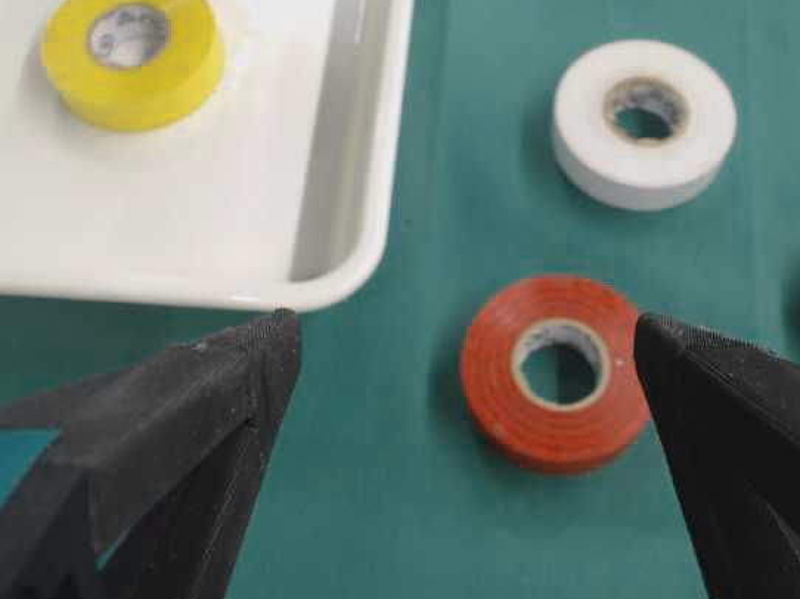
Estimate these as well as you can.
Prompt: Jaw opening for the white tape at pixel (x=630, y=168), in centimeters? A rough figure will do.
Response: 8 cm

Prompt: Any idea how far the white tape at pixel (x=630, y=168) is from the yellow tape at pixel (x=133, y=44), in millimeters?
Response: 229 mm

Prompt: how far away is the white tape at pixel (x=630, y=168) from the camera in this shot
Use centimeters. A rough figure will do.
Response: 39 cm

